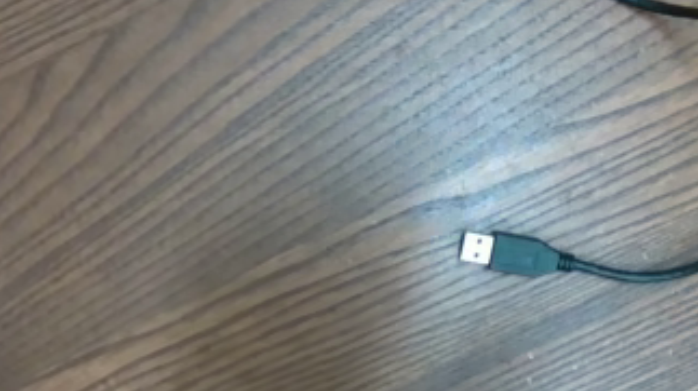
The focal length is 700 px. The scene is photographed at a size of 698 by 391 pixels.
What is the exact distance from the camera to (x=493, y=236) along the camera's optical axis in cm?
29.2

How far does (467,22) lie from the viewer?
303mm

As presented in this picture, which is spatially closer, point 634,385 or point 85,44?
point 634,385

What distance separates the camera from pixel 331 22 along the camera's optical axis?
1.008ft

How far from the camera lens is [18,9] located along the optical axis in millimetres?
318

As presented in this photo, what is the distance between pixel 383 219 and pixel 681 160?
0.428 ft

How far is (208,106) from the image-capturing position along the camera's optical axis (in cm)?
30.9

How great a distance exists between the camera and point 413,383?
0.973 feet

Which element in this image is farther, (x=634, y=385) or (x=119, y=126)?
(x=119, y=126)

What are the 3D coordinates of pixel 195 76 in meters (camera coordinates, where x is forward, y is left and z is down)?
(0.311, 0.065, -0.050)

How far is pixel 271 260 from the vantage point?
0.304m

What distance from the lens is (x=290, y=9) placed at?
30.9 cm

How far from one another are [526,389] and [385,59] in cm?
15.4

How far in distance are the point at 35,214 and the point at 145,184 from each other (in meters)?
0.050

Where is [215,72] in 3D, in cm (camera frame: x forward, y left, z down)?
(31.0, 5.7, -5.2)

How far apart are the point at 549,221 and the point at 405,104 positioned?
0.080 metres

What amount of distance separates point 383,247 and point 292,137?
61 millimetres

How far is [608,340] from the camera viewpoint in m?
0.291

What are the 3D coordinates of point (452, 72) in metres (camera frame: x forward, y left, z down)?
(0.302, -0.045, -0.052)

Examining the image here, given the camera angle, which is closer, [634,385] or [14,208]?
[634,385]

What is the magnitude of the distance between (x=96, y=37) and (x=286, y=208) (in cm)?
11.0
